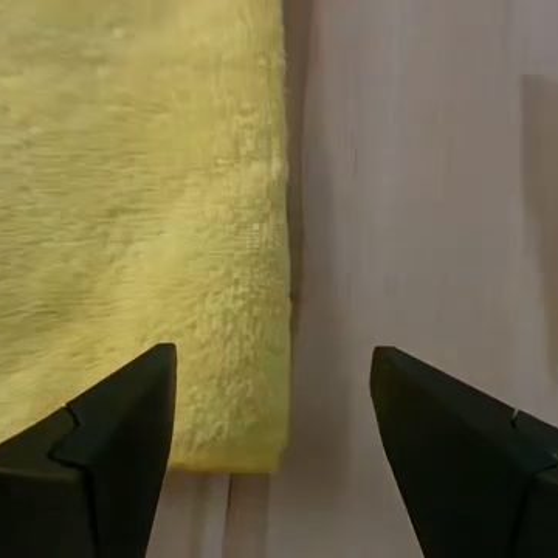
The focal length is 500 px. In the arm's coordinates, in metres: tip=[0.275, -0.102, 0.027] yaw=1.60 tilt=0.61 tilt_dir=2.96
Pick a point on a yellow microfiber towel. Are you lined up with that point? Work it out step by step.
Yellow microfiber towel: at (22, 214)
Where the gripper would land if lowered vertically: (256, 381)
Offset right in the image ≈ -0.071 m
Offset up in the image ≈ 0.051 m
Image right, in the arm's axes = (cos(yaw), sin(yaw)) = (cos(1.60), sin(1.60)) = (-0.029, 1.000)
Image up, in the arm's axes = (-sin(yaw), cos(yaw)) = (-1.000, -0.029)
Move = offset right * image right + offset up * image up = -0.071 * (-0.029, 1.000) + 0.051 * (-1.000, -0.029) = (-0.049, -0.072) m
Goal = tip + move = (0.275, -0.102) + (-0.049, -0.072) = (0.226, -0.174) m
Length of the move = sqrt((-0.049)^2 + (-0.072)^2) = 0.087 m
Lined up (within 0.02 m)? 0.087 >= 0.02, so no
